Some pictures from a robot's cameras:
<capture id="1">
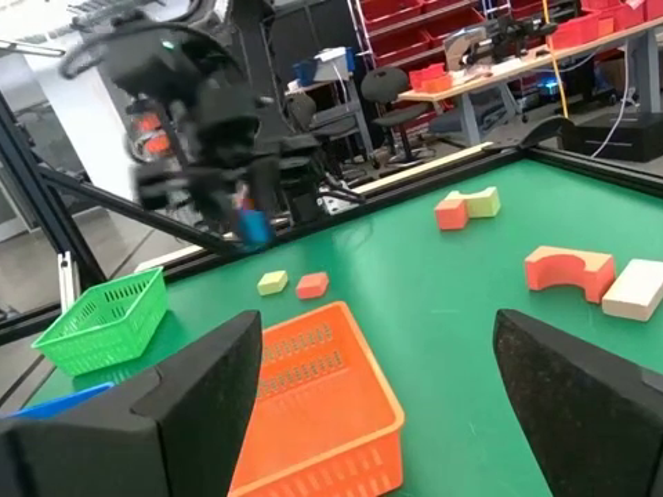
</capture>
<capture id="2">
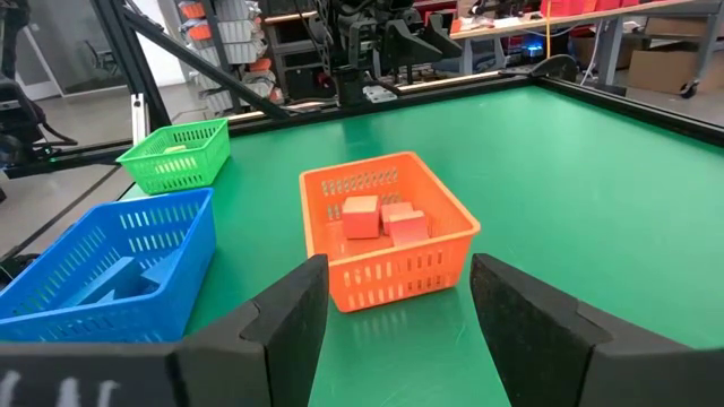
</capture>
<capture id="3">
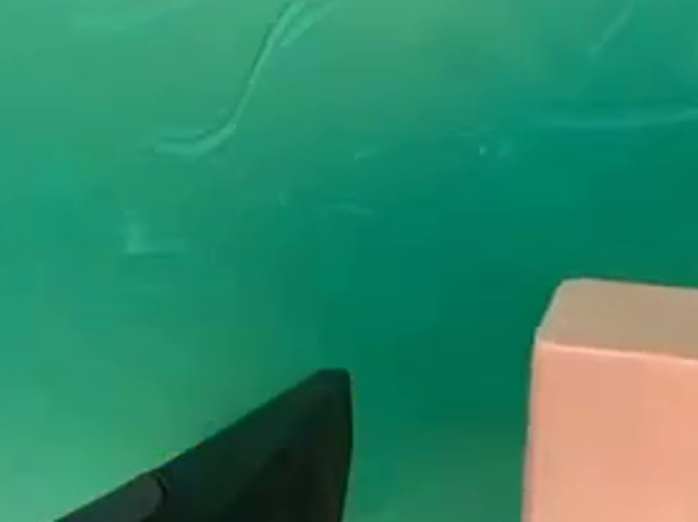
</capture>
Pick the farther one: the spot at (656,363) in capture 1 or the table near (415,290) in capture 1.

The table near (415,290) in capture 1.

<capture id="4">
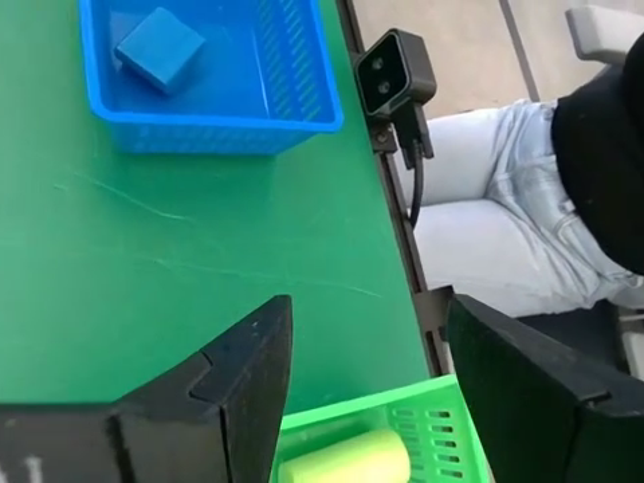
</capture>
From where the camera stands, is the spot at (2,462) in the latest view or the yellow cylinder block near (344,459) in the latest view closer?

The spot at (2,462) in the latest view.

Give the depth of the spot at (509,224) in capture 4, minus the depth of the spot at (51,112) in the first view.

-3172 mm.

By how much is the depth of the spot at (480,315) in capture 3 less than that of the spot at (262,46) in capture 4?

153 mm.

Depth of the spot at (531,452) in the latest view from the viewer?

69 mm.

